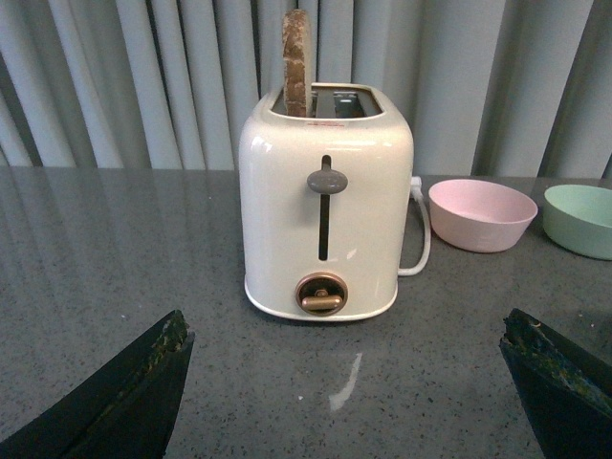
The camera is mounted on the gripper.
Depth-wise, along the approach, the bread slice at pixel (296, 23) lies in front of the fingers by 0.254 m.
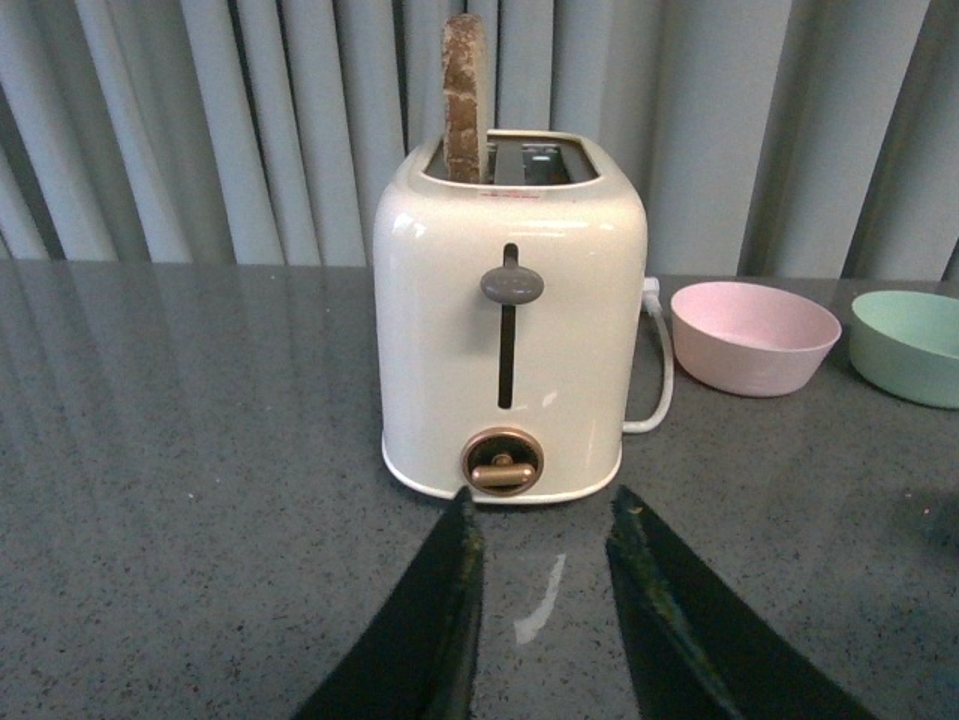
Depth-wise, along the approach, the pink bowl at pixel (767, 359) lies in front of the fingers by 0.265 m.
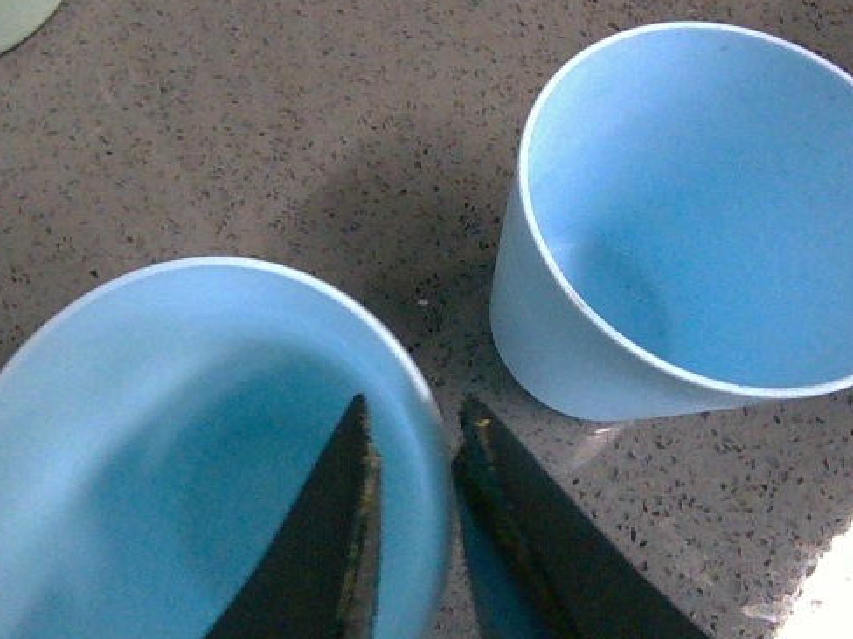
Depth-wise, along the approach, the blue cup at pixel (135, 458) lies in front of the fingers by 0.027 m.
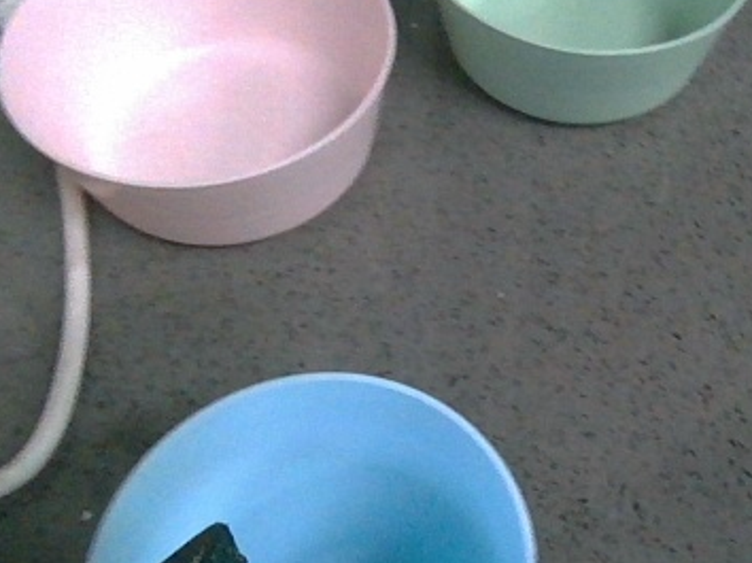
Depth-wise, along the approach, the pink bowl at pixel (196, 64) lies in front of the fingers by 0.245 m.
